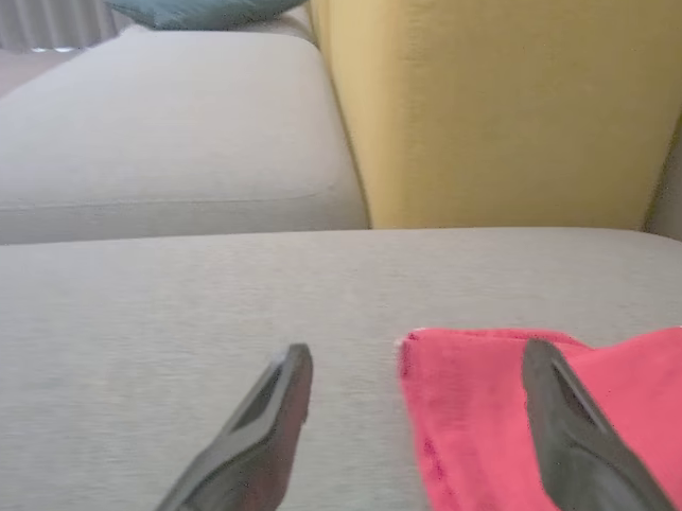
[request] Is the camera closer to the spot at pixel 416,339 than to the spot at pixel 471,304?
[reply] Yep
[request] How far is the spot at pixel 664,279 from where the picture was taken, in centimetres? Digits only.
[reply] 35
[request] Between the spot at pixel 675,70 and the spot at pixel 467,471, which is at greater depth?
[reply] spot at pixel 675,70
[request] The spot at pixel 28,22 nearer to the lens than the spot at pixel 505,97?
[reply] Nope
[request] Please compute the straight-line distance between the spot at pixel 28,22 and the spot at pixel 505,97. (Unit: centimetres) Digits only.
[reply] 376
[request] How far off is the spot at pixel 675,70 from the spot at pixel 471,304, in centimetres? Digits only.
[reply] 35
